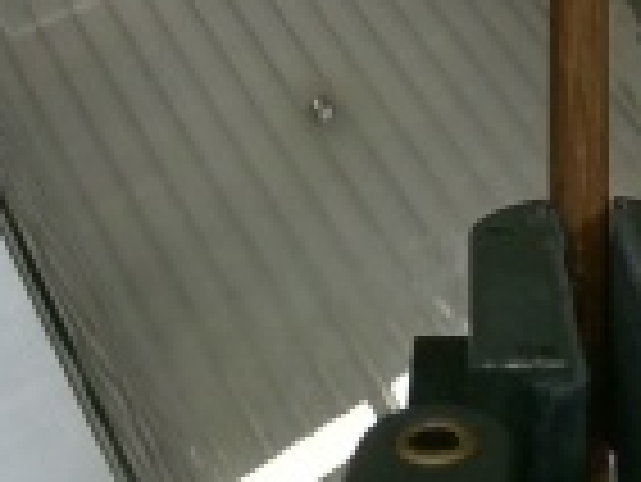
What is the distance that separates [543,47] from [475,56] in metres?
0.022

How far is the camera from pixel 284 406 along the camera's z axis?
24.5 centimetres

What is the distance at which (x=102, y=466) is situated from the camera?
0.813ft

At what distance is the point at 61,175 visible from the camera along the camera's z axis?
0.279 metres

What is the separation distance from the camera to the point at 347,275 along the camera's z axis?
258 millimetres

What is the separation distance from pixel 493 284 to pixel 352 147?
0.189 metres

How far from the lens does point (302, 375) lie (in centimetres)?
24.8

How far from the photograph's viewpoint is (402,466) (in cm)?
6.9

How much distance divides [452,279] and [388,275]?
0.054 ft

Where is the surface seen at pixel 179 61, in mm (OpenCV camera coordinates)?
(-38, -51, 291)

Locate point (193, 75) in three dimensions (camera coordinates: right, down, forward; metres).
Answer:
(-0.034, -0.047, 0.288)

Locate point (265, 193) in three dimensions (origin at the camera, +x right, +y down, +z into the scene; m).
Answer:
(-0.013, -0.013, 0.270)

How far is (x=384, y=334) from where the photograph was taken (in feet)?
0.820

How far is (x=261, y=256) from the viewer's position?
0.263m

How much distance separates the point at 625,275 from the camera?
8.7cm
